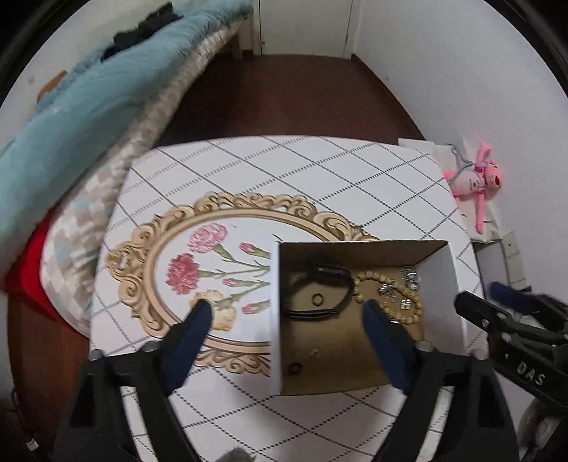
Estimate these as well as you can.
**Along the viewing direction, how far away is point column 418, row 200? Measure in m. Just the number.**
0.285

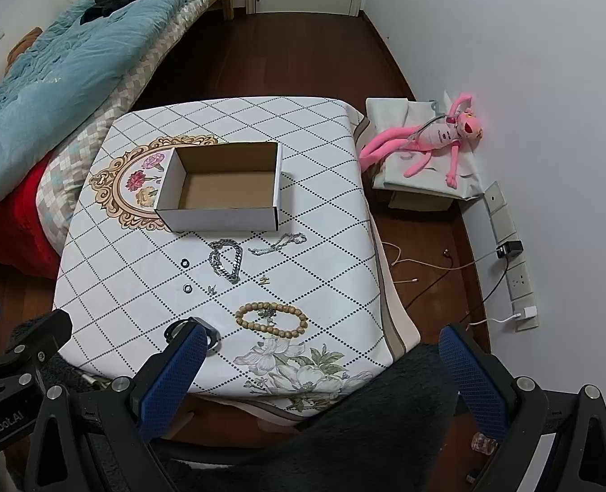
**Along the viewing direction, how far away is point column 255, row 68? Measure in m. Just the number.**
1.300

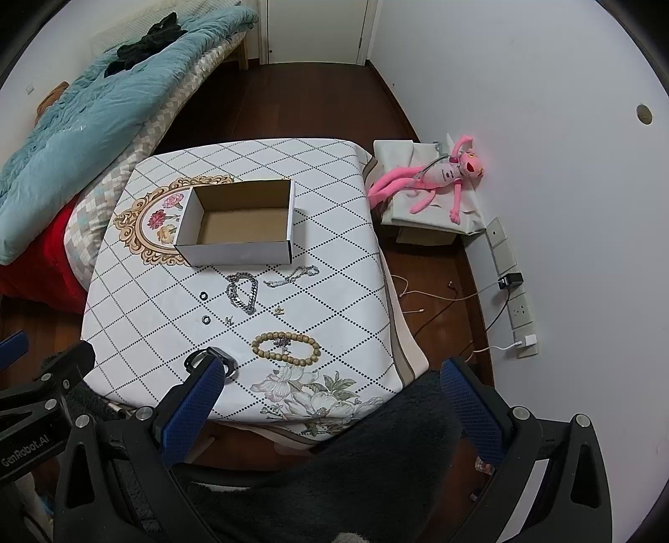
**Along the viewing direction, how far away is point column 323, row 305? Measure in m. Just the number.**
0.393

